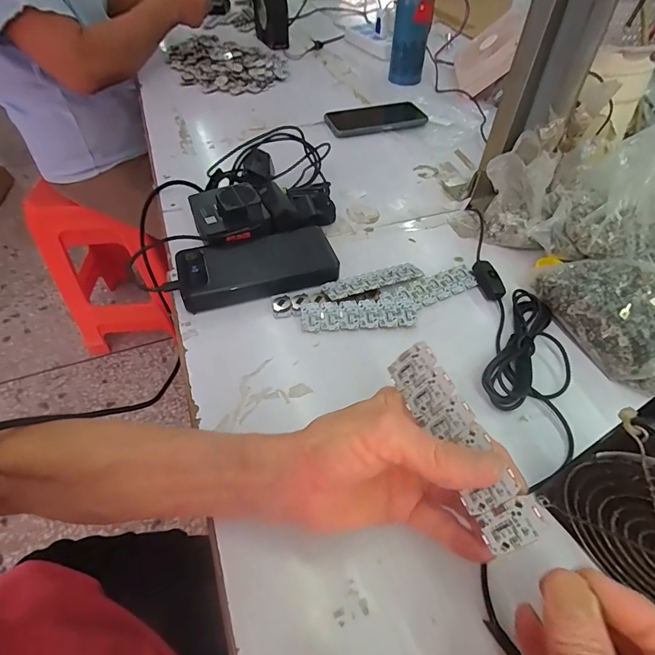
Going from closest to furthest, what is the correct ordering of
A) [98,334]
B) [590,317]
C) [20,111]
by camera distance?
[590,317] → [20,111] → [98,334]

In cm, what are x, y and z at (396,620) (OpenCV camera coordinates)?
(4.0, 17.0, 23.1)

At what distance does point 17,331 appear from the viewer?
4.713 ft

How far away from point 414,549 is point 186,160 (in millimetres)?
586

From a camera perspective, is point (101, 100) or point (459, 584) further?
point (101, 100)

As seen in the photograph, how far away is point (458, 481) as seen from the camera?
0.18m

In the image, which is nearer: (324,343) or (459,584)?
(459,584)

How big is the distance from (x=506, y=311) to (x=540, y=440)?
13.4 centimetres

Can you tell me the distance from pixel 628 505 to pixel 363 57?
1.00 metres

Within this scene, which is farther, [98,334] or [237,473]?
[98,334]

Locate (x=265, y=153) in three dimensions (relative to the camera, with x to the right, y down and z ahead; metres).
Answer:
(-0.076, -0.212, 0.484)

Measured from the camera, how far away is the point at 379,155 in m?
0.61

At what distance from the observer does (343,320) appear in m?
0.37

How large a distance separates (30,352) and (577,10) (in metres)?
1.66

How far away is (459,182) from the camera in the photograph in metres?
0.56

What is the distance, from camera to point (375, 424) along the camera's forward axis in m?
0.20

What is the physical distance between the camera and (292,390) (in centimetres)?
33.0

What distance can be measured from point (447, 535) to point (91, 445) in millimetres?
219

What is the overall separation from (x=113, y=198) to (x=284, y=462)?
3.194 feet

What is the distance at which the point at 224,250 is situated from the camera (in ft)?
1.38

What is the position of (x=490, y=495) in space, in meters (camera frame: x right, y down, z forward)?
(0.077, 0.079, 0.188)

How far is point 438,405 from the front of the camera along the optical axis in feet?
0.70

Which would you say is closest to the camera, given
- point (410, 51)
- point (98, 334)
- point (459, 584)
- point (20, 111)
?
point (459, 584)
